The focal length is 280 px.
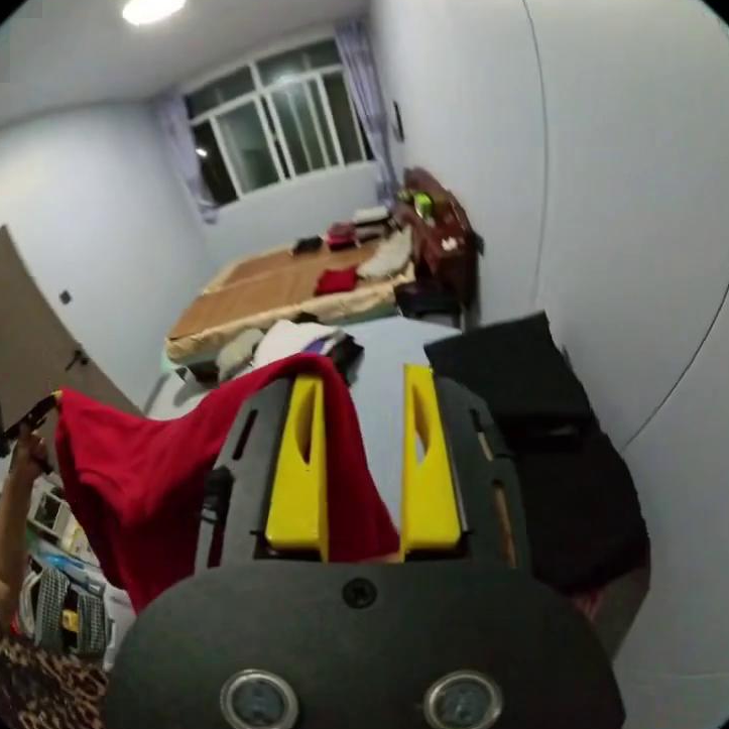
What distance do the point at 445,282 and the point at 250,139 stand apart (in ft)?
9.408

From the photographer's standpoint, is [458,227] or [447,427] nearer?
[447,427]

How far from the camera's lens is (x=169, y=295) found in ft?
7.866

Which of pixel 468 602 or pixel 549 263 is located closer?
pixel 468 602

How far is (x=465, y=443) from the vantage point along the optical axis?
8.1cm

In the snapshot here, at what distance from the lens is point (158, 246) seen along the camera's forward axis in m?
2.267

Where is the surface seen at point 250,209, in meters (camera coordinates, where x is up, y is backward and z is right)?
(1.788, -2.824, -1.290)

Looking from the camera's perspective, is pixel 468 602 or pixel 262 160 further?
pixel 262 160

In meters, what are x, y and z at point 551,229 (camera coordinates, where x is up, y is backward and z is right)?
(0.320, -0.538, 0.434)

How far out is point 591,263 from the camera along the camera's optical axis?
42.6cm

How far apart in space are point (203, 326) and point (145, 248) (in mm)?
1481

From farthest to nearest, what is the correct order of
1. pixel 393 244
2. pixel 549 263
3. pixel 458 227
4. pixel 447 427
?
pixel 393 244 → pixel 458 227 → pixel 549 263 → pixel 447 427

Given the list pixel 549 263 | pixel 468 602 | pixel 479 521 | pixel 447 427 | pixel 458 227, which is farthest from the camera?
pixel 458 227

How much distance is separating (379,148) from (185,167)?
2177 millimetres

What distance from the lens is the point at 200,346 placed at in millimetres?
1581

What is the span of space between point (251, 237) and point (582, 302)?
11.094ft

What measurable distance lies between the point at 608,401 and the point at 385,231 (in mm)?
1866

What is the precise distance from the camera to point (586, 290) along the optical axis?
0.462 metres

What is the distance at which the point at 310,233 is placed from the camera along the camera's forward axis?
2991mm

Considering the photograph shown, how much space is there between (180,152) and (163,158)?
0.677 ft

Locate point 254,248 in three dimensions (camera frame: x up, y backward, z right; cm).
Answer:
(139.6, -308.8, -130.4)

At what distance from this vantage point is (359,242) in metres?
2.008

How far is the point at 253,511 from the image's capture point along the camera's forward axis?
62mm
